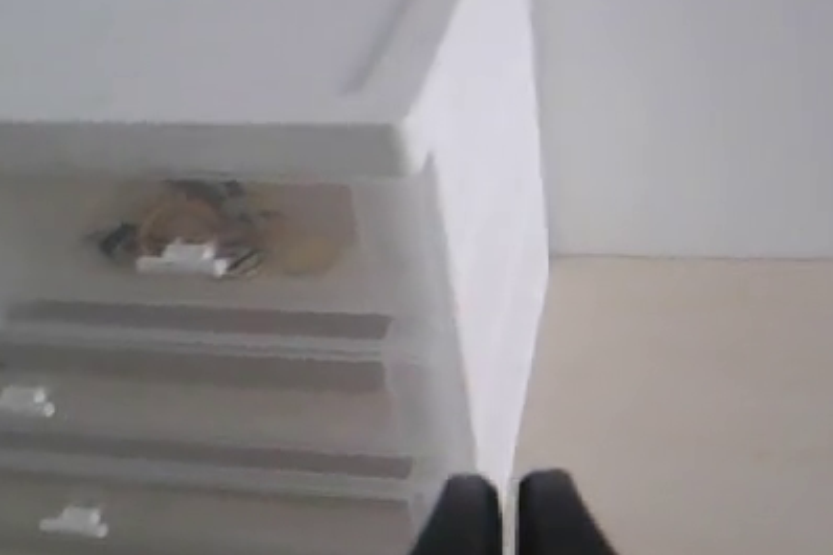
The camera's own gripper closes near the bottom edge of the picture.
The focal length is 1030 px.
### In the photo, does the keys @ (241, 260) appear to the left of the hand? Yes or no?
Yes

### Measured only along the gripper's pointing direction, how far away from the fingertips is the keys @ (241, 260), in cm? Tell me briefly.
The keys @ (241, 260): 25.4 cm.

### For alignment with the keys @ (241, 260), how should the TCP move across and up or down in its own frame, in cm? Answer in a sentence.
The gripper should go 9.5 cm to the left and 5.6 cm down.

